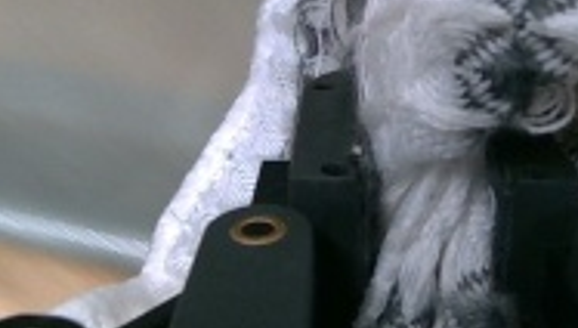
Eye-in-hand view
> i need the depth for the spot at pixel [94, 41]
17.2 centimetres
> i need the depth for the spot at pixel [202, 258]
6.9 centimetres
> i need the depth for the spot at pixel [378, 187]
8.6 centimetres
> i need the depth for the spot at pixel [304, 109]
8.9 centimetres
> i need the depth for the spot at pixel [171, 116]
15.9 centimetres
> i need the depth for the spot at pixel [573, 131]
8.3 centimetres
